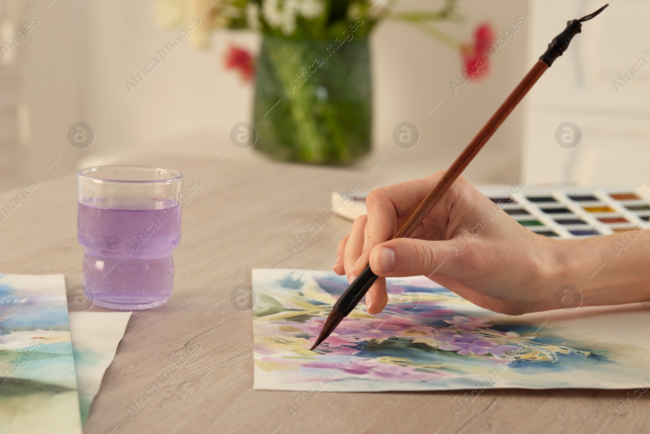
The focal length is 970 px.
What's the camera-distance offset of pixel (68, 95) beyond the blurred vase @ (313, 99), in meters? Return JSON.
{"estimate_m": 0.47}

Checking: how far is the paintbrush @ (454, 172) from my camera right now, in meters? Return JSON.
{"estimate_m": 0.54}

Can you tell if the clear drinking glass @ (128, 234) is more than 0.7 m away from the camera? Return JSON.
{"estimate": false}

Pixel (545, 173) is less than 2 m from camera, true? Return JSON.
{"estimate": true}

How far from the camera would you say pixel (361, 360) is, in meters? Return JSON.
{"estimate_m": 0.53}

